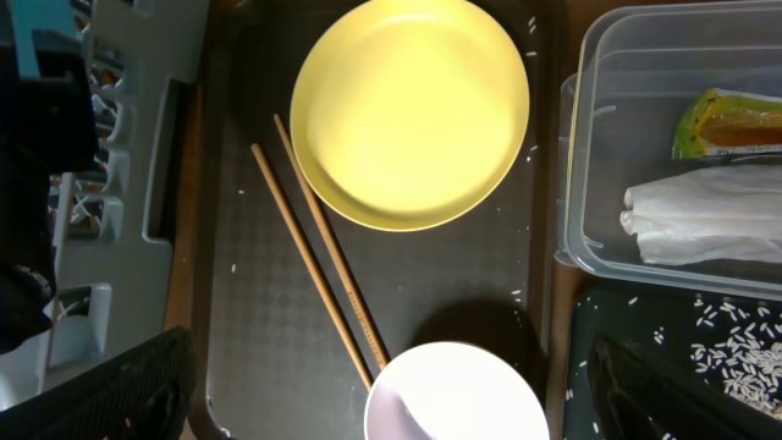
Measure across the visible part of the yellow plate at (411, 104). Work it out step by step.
Real span ≈ 18.6 cm
Edges: (291, 115), (528, 115)
Apparent span = 528 − 291 = 237 px
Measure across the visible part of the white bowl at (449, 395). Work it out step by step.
Real span ≈ 10.8 cm
Edges: (370, 391), (532, 391)
Apparent span = 532 − 370 = 162 px
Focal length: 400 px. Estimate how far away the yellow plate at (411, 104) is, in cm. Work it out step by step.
Distance = focal length × real span ÷ apparent span = 400 × 18.6 ÷ 237 = 31.4 cm
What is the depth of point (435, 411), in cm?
30.1
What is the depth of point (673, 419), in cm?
6.8
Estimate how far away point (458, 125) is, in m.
0.306
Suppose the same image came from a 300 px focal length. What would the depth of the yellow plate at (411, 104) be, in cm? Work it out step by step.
Distance = focal length × real span ÷ apparent span = 300 × 18.6 ÷ 237 = 23.5 cm
